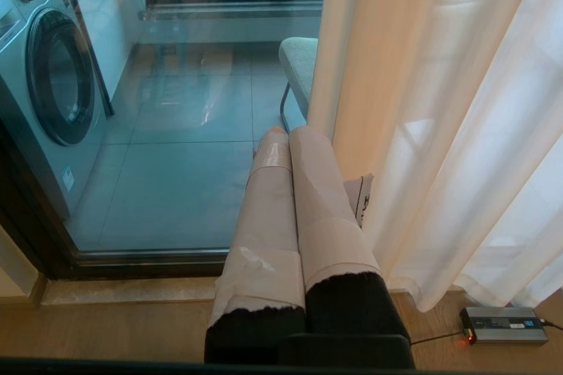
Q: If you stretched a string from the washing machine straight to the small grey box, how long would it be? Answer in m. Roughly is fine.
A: 1.48
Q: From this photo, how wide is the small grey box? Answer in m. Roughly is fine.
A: 0.10
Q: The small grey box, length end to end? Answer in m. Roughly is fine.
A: 0.24
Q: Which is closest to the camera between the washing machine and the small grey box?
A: washing machine
